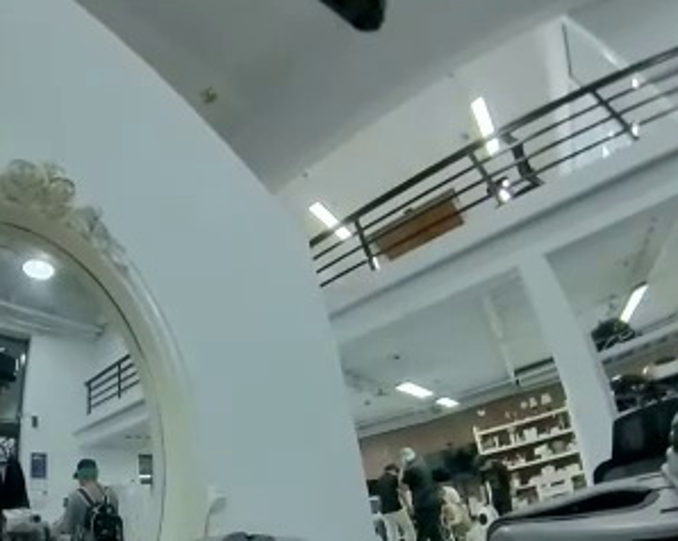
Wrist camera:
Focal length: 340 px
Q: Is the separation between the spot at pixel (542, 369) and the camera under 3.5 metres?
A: no
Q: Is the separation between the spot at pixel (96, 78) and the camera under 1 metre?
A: yes
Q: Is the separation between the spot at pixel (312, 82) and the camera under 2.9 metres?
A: no
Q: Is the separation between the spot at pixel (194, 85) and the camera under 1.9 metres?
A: no
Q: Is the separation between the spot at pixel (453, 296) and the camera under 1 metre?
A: no
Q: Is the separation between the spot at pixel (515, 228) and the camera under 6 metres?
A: yes
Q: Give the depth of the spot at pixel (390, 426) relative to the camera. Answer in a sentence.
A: Along the camera's viewing axis, the spot at pixel (390, 426) is 5.00 metres out.
